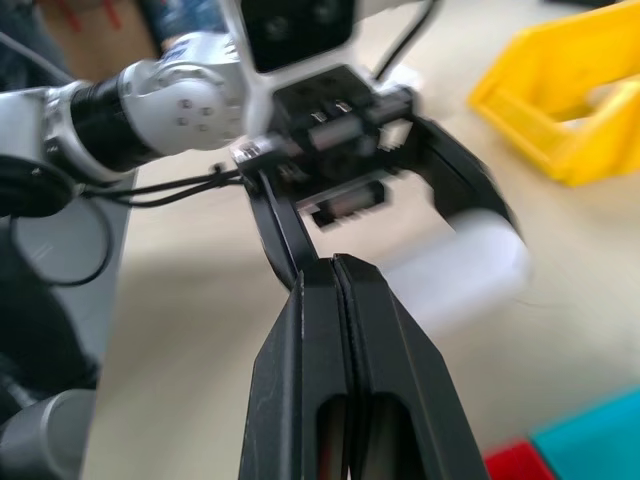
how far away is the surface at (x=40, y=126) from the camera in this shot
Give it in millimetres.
246 millimetres
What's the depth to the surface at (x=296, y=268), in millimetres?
114 millimetres
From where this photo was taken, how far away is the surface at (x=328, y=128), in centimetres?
15.2 centimetres
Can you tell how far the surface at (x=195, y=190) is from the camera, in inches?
12.3 inches
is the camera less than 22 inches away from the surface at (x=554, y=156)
yes
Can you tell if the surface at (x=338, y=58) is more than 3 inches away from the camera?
yes
